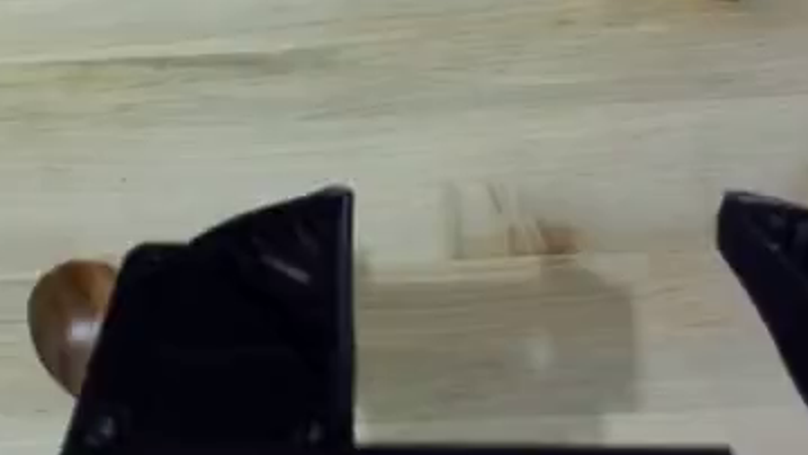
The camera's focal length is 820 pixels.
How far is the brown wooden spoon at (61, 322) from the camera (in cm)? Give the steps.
Actual size ≈ 6.2 cm
Opposite edges: (47, 367), (81, 262)
Apparent size = √((81 - 47)² + (367 - 262)²) = 110 px
Distance from the camera = focal length × actual size / apparent size = 820 × 6.2 / 110 = 46.2 cm
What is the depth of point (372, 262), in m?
0.492
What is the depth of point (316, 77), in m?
0.521
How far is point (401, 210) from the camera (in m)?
0.498
